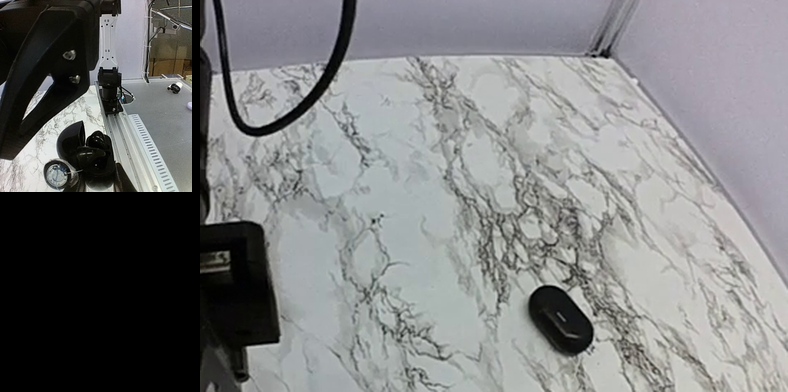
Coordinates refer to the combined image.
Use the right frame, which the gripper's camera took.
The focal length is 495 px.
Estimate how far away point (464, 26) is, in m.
0.68
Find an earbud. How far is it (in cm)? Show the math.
Pixel: (560, 318)
Edges: (534, 290), (585, 350)
Apparent size = sqrt((585 - 534)^2 + (350 - 290)^2) = 79 px
Real size ≈ 6.8 cm
Distance from the camera = focal length * real size / apparent size = 495 * 6.8 / 79 = 42.6 cm
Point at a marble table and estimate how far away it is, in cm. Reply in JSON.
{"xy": [455, 197], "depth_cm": 48.1}
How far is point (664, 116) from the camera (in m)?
0.68
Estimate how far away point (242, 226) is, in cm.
12.8
